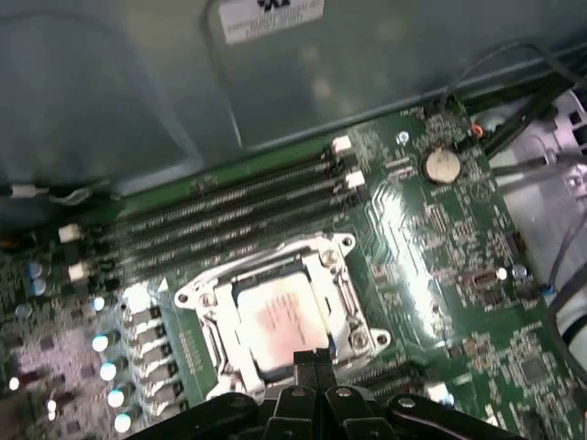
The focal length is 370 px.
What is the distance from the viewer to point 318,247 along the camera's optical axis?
199 mm

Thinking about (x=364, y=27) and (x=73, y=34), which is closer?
(x=73, y=34)

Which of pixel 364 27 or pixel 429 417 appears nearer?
pixel 429 417

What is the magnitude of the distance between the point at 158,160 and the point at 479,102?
201 mm

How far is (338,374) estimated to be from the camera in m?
0.193

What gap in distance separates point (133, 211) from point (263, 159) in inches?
3.06

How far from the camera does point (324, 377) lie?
13.0 centimetres

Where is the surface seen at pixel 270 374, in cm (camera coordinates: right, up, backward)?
(-1.1, -7.8, -18.7)

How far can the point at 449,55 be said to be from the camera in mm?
169

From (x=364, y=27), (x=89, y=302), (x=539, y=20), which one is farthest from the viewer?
(x=89, y=302)

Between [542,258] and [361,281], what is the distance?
11.6cm

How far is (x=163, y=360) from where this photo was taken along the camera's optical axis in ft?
0.623

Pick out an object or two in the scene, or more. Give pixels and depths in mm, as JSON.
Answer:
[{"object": "metal-framed socket", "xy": [204, 301], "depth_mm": 193}, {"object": "coin battery", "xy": [442, 165], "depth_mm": 205}, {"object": "cpu", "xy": [280, 321], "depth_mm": 189}]

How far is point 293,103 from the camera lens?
16.2 centimetres

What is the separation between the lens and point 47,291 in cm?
19.2

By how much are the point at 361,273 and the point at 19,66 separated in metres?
0.168

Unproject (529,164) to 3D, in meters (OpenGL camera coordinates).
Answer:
(0.152, 0.038, -0.229)

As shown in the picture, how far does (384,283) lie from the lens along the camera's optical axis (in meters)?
0.201
